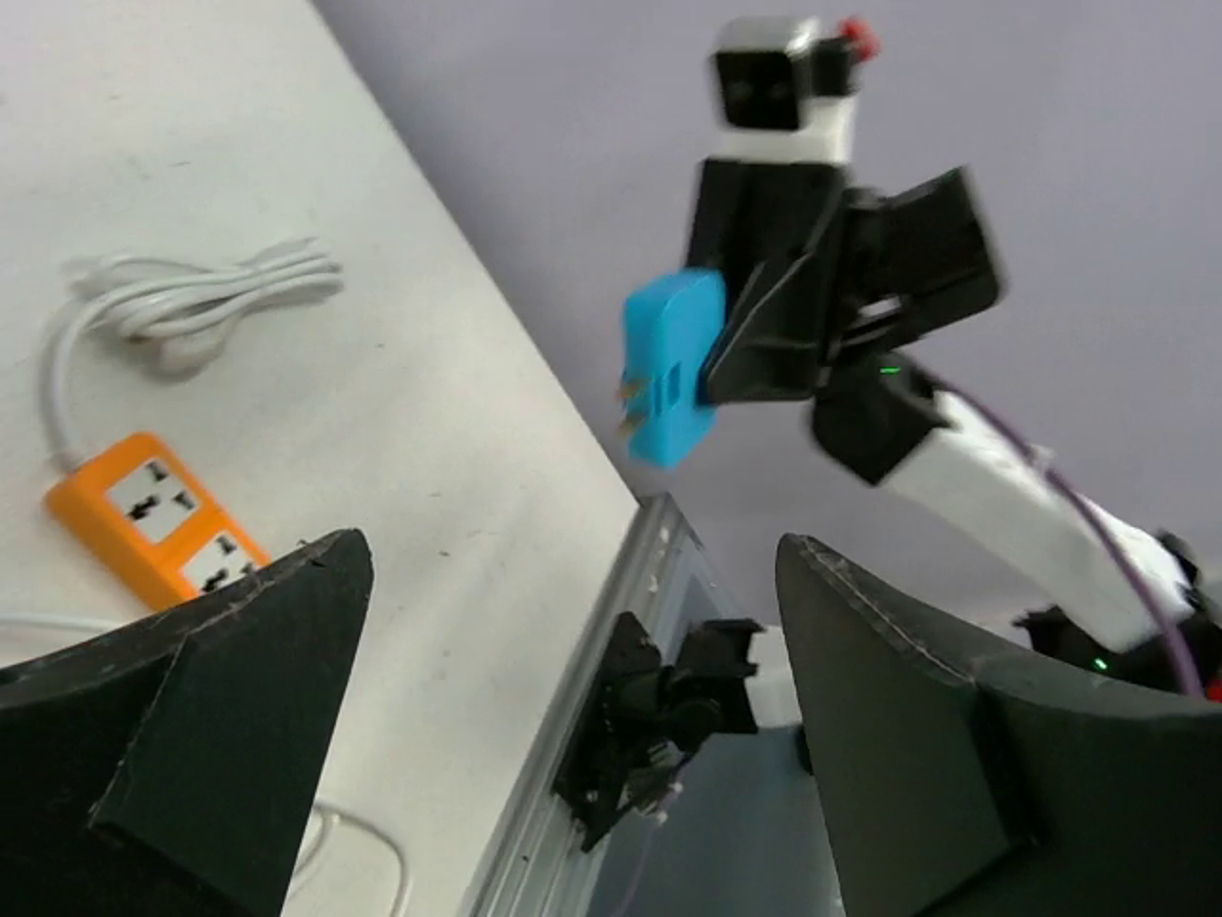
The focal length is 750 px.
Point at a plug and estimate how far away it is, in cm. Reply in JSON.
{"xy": [676, 314], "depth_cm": 25.4}
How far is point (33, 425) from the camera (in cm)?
36.0
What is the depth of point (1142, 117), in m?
0.557
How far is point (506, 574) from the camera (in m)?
0.612
